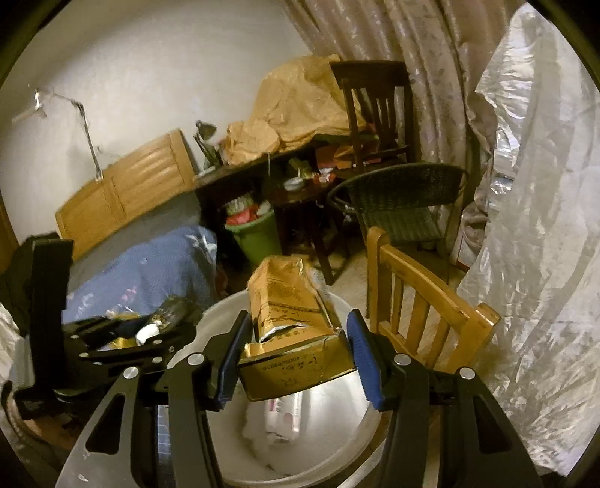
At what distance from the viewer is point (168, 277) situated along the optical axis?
500mm

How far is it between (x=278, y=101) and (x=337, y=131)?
0.567 metres

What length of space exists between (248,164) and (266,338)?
48.30 inches

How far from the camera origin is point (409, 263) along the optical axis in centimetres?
30.1

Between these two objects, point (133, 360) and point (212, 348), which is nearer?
point (212, 348)

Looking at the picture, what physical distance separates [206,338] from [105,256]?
1.268 meters

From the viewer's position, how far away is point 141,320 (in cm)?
18.0

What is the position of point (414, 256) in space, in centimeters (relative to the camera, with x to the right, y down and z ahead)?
(59.7, 0.5, 109.6)

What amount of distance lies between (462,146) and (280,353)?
39.69 inches

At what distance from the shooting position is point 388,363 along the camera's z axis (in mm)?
74

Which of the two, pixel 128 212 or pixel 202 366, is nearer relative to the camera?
pixel 202 366

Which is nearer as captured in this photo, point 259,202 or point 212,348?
point 212,348

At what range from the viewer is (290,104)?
1207 millimetres

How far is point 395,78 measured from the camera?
717 millimetres

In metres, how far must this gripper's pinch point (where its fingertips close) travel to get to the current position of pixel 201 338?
0.219

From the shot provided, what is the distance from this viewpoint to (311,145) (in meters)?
1.162

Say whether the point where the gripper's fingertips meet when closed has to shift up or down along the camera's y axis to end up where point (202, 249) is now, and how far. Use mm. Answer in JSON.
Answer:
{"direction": "up", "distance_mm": 58}

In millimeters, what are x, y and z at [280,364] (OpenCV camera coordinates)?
(-8, 48, 94)

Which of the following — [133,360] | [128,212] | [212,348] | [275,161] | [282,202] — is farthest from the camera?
[128,212]

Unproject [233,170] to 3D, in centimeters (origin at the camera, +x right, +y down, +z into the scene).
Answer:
(-36.5, -47.1, 118.3)

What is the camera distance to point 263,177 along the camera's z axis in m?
1.286

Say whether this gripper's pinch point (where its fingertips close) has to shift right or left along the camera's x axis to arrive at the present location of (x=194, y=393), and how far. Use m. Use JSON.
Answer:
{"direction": "left", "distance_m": 0.034}

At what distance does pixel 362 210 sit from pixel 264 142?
2.888ft

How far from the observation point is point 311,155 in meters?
1.265

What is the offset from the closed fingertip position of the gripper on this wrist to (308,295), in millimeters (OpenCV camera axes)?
(4, -12, 10)

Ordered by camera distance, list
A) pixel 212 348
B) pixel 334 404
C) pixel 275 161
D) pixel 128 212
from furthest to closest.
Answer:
1. pixel 128 212
2. pixel 275 161
3. pixel 334 404
4. pixel 212 348

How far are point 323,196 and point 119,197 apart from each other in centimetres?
169.3
